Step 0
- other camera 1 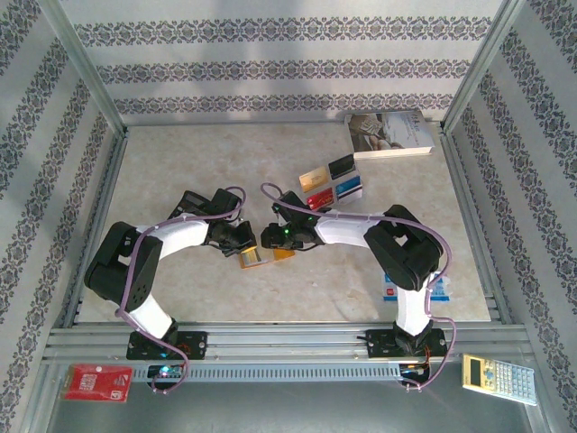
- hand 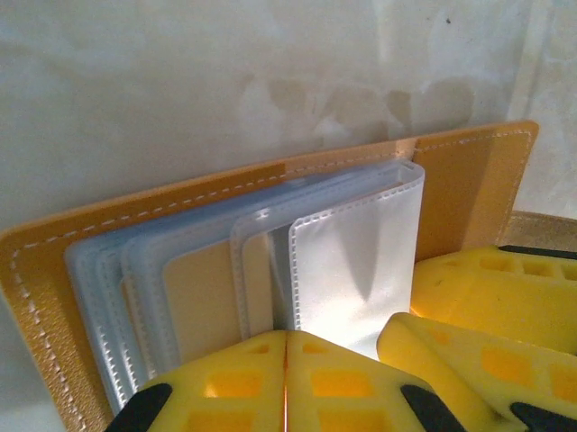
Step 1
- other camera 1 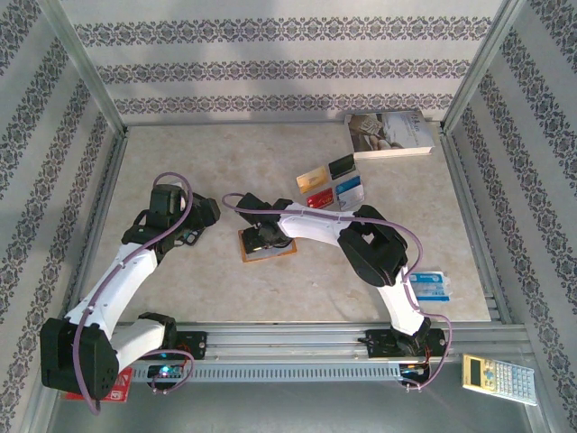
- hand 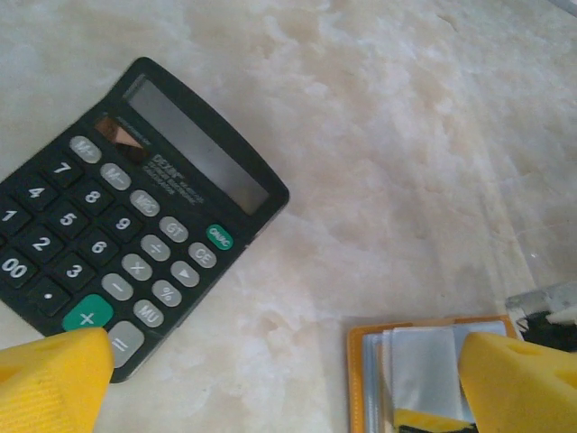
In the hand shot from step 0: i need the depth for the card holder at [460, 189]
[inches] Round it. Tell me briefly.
Depth: 5 inches.
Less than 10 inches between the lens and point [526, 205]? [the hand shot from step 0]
Yes.
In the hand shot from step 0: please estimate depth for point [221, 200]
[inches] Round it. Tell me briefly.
Maybe 3 inches.
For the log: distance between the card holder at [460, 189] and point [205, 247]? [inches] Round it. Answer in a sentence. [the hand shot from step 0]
I'd say 4 inches.
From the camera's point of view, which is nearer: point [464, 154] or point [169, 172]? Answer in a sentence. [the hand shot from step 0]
Point [169, 172] is closer to the camera.
